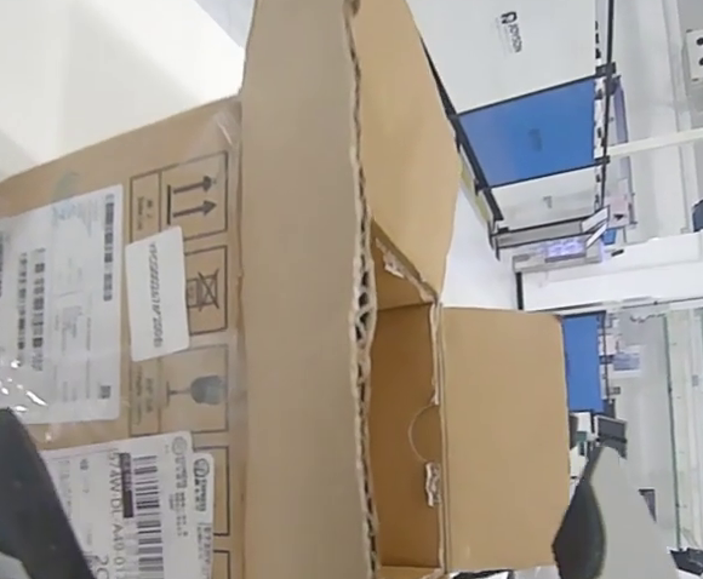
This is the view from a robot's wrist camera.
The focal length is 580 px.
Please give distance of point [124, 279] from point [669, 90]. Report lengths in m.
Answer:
approximately 6.112 m
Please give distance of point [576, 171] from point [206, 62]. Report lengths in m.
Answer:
approximately 4.752 m
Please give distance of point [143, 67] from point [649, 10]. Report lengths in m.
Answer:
approximately 5.995 m
